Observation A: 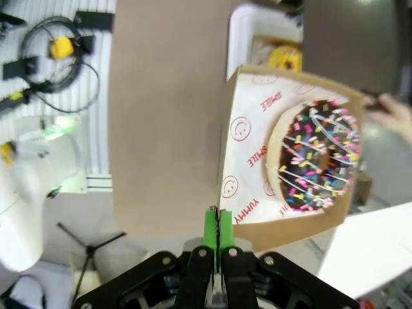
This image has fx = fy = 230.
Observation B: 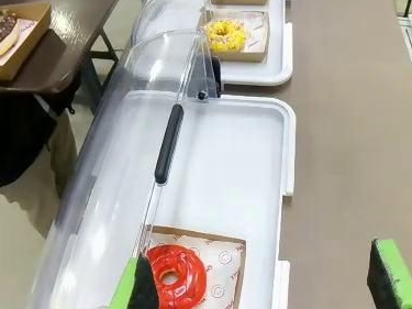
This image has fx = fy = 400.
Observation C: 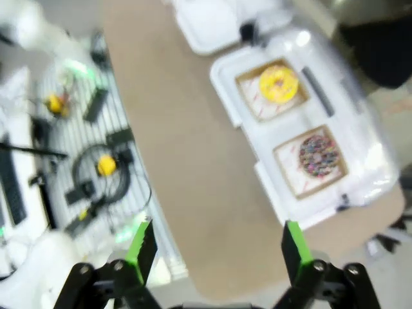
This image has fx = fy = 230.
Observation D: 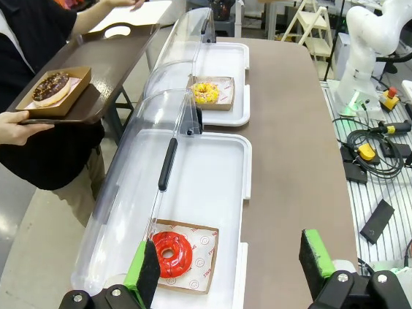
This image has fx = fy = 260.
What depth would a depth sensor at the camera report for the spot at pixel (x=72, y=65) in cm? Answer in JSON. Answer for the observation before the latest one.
{"answer_cm": 76.0}
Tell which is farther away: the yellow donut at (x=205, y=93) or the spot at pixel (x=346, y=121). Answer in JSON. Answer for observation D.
{"answer": "spot at pixel (x=346, y=121)"}
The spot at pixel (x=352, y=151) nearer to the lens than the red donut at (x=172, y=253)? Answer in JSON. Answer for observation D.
{"answer": false}
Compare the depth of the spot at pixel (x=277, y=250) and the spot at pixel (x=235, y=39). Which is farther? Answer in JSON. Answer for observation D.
{"answer": "spot at pixel (x=235, y=39)"}
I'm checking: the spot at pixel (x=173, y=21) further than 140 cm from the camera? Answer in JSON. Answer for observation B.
{"answer": false}
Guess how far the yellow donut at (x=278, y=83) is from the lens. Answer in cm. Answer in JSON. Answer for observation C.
{"answer_cm": 51.7}
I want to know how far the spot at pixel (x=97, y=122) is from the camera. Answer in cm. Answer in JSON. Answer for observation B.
{"answer_cm": 50.7}
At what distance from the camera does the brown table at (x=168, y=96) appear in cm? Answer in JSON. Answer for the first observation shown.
{"answer_cm": 49.0}
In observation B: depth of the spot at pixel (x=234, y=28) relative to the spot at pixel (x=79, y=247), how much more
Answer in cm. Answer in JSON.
{"answer_cm": 37.6}
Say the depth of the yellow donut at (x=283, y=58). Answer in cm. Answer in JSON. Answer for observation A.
{"answer_cm": 47.2}
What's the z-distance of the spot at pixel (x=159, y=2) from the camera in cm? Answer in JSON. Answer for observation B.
{"answer_cm": 62.0}
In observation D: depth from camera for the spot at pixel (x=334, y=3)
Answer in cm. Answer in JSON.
{"answer_cm": 184.2}
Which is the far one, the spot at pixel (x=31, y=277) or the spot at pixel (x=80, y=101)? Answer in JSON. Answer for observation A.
{"answer": "spot at pixel (x=31, y=277)"}
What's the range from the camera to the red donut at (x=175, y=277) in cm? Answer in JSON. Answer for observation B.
{"answer_cm": 48.9}
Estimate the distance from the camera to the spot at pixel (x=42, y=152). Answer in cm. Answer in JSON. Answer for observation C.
{"answer_cm": 58.7}
